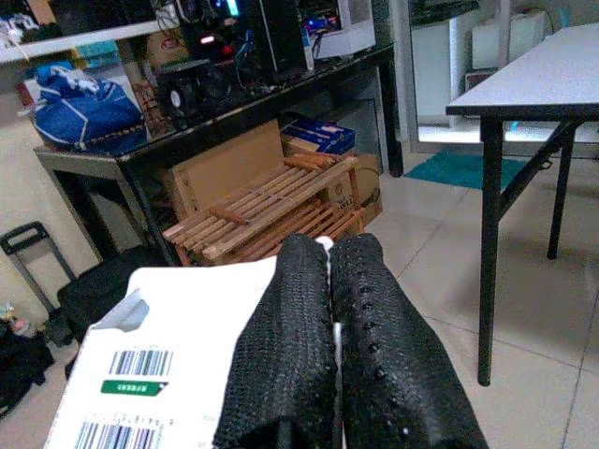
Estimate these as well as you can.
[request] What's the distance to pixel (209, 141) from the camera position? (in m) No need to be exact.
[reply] The depth is 1.10 m.
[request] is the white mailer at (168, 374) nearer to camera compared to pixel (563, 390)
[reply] Yes
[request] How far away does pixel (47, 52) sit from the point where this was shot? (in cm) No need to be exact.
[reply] Maybe 119 cm.
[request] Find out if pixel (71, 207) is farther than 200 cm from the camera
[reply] No
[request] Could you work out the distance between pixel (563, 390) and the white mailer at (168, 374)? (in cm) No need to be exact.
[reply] I'd say 107 cm.
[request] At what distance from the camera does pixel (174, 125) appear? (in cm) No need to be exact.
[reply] Its depth is about 111 cm.
